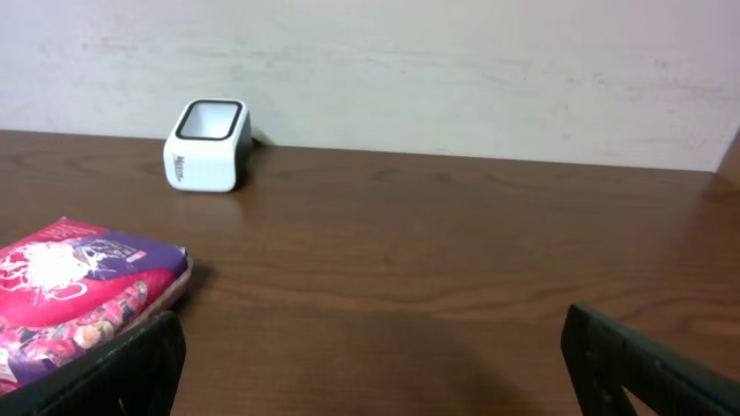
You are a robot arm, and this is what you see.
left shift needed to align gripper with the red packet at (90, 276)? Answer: yes
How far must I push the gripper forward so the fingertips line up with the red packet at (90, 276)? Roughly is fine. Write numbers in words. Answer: fourteen centimetres
